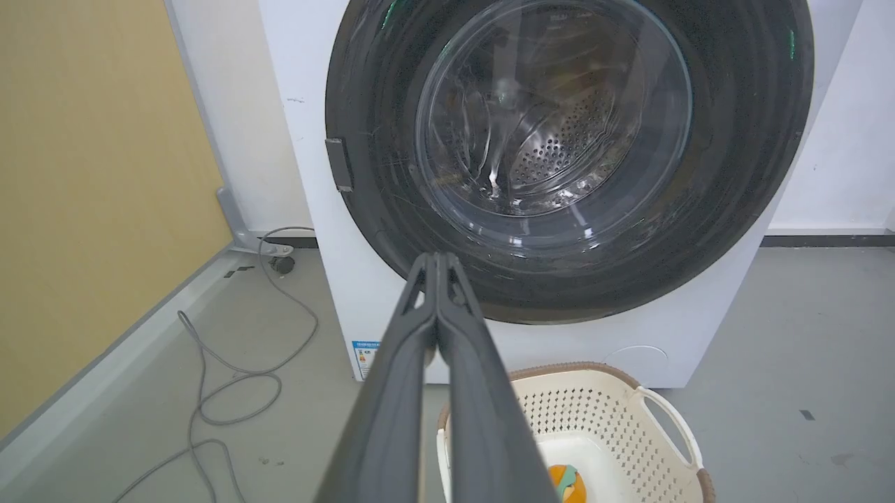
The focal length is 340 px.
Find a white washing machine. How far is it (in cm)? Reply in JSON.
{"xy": [554, 138], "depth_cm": 43.4}
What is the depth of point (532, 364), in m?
0.582
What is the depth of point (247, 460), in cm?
57.2
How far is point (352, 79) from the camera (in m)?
0.344
